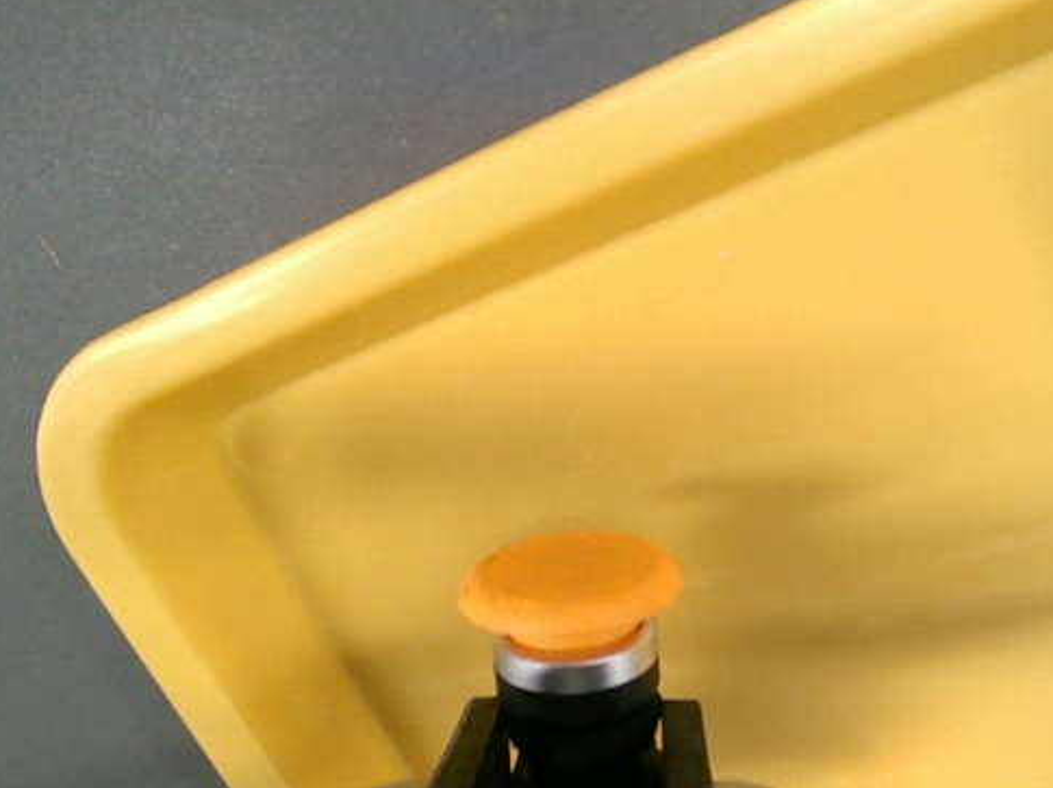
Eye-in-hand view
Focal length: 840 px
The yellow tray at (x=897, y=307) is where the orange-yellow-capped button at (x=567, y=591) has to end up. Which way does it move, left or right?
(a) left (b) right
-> (b) right
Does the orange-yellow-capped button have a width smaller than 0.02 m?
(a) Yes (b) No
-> (b) No
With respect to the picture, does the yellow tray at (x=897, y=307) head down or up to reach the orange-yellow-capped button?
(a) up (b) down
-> (b) down
